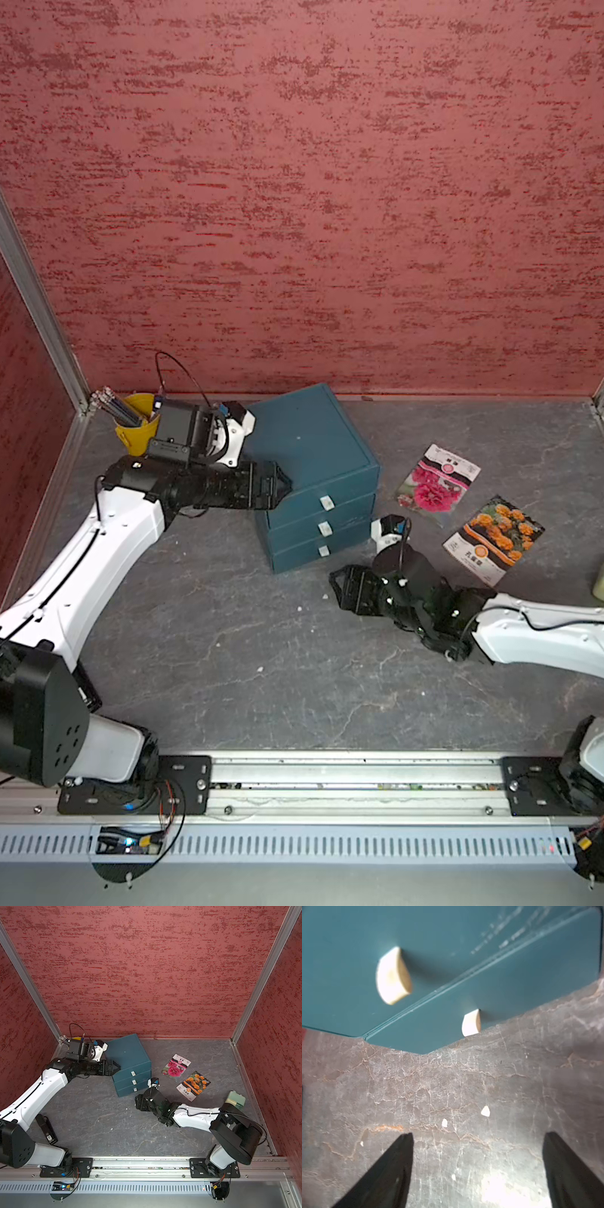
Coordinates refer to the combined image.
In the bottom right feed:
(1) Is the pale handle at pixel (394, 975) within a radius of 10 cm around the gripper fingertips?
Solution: Yes.
